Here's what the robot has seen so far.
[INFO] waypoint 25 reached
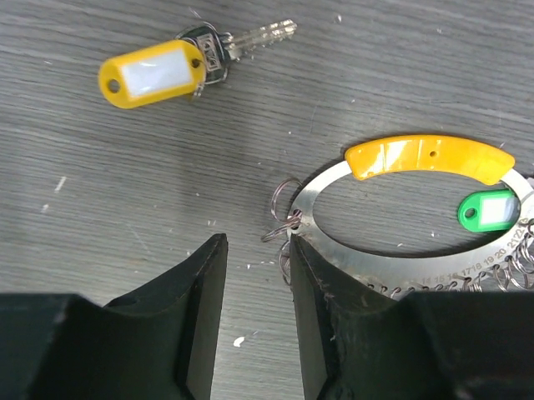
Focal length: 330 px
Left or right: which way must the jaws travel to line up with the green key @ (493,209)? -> Right.
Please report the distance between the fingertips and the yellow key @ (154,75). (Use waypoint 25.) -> 0.087 meters.
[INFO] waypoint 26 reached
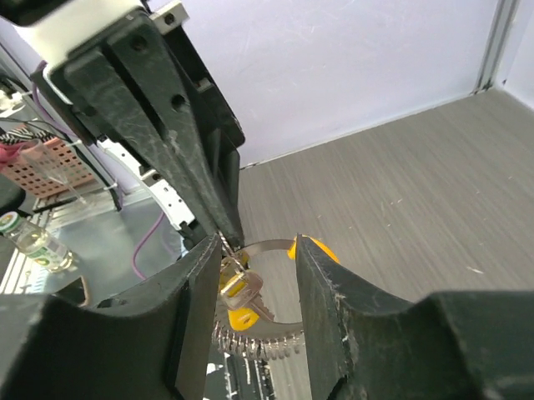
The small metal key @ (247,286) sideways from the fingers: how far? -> Left: 0.006 meters.
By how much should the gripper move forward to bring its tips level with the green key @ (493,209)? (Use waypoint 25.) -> 0.026 meters.
